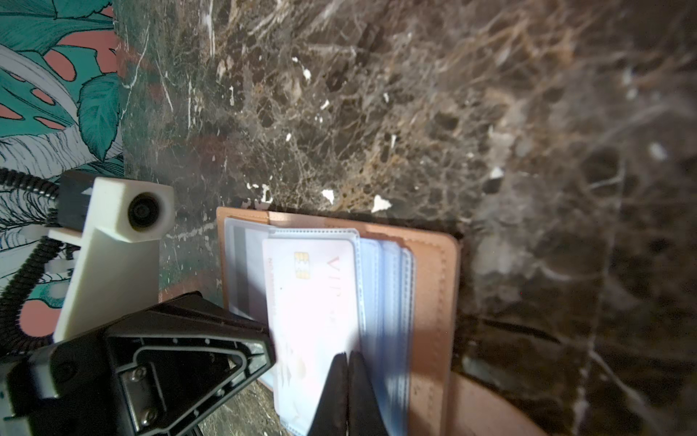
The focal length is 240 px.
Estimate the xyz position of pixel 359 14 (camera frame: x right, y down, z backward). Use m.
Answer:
(0.005, -0.075, -0.093)

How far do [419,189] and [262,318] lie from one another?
114 millimetres

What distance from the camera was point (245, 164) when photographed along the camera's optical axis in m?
0.16

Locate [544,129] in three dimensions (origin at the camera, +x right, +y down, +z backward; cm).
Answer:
(4.9, -2.2, -6.0)

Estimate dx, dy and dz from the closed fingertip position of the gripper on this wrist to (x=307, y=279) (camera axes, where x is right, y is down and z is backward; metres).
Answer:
(-0.016, -0.029, -0.014)

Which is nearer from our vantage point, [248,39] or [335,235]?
[335,235]

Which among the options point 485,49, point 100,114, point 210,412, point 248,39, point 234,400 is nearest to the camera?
point 485,49

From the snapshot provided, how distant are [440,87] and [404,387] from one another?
0.09m

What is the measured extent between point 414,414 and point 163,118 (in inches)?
13.83

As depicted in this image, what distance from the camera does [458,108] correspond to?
0.237ft

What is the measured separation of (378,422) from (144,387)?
12.7 centimetres

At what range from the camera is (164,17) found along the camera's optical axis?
254 millimetres

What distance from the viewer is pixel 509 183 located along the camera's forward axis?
65 mm

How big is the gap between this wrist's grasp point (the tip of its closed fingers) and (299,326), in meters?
0.03

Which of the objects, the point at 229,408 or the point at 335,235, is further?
the point at 229,408

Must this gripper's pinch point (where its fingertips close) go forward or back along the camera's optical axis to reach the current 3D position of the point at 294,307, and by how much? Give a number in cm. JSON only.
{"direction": "forward", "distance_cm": 2.0}

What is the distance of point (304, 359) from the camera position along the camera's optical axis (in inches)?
4.45

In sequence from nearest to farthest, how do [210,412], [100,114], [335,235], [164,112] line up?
[335,235] → [210,412] → [164,112] → [100,114]

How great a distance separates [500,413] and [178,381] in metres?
0.15

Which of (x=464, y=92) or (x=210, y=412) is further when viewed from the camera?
(x=210, y=412)

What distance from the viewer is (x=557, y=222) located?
0.194 ft

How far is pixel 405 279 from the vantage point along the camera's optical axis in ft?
0.27

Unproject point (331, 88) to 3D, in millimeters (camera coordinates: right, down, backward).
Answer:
(-6, -55, -105)

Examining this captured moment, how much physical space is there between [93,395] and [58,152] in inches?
23.28

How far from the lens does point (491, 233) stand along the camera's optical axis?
0.225 ft

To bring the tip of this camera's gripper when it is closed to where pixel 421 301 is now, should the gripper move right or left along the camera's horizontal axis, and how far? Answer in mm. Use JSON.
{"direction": "right", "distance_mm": 25}

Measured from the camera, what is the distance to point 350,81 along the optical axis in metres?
0.10
